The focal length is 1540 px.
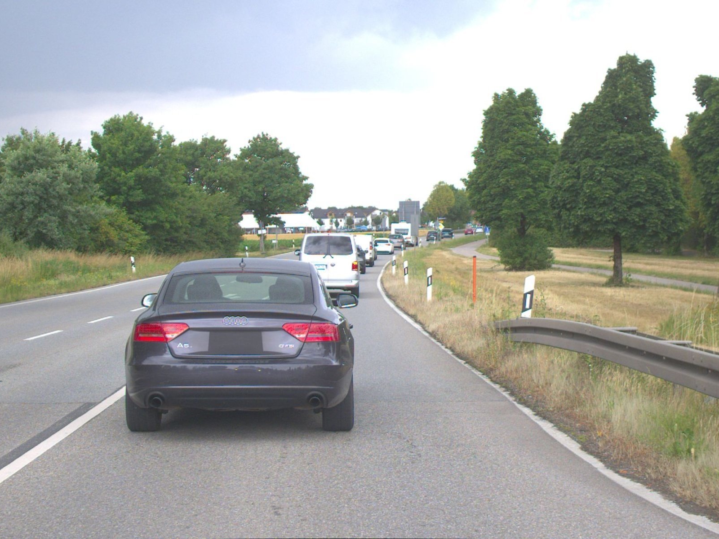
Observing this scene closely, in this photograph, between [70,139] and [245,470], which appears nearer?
[245,470]

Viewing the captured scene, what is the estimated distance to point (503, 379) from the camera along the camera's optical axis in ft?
57.3

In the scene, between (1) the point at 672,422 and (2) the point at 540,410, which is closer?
(1) the point at 672,422

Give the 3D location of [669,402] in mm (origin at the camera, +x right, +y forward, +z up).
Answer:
(2552, 12733, -1091)

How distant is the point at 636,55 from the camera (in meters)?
69.2

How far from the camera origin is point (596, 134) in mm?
68568

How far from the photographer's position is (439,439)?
12.1 meters

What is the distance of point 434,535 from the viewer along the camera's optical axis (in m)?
8.17

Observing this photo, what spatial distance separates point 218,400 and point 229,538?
3.13 meters

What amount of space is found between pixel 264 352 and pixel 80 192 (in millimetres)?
64761

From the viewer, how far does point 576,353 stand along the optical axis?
16.9m

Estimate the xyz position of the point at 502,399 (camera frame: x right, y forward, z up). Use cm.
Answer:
(141, 1518, -127)

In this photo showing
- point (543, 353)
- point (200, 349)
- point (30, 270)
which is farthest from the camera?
point (30, 270)

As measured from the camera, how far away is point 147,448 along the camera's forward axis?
11.6m

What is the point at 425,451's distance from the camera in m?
11.4

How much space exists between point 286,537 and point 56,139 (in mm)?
68475

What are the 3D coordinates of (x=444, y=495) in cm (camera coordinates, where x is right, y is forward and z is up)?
(52, 938, -137)

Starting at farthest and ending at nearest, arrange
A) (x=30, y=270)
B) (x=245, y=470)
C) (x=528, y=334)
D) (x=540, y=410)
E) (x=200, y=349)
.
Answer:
(x=30, y=270) > (x=528, y=334) > (x=540, y=410) > (x=200, y=349) > (x=245, y=470)

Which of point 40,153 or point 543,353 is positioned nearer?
point 543,353

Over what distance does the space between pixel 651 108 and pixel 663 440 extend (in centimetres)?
5834

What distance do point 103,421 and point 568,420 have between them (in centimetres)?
396

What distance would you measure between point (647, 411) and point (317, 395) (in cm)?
275

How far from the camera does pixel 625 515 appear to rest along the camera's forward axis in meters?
8.77
